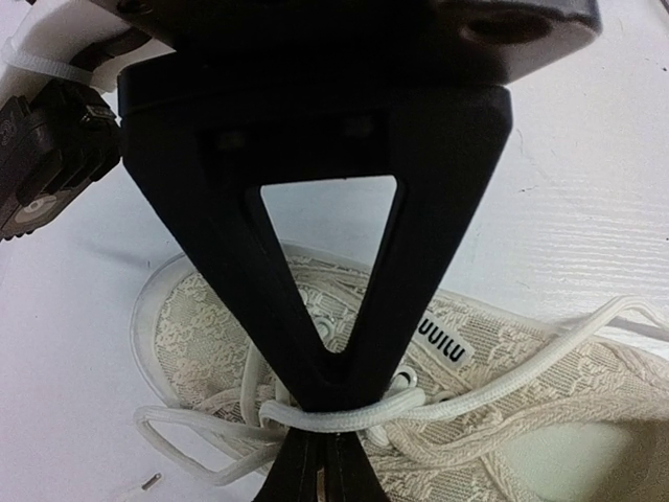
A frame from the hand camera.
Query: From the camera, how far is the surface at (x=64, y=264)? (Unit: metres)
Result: 0.281
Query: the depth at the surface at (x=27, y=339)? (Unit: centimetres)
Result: 27.1
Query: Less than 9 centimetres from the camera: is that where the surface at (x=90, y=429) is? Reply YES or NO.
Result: NO
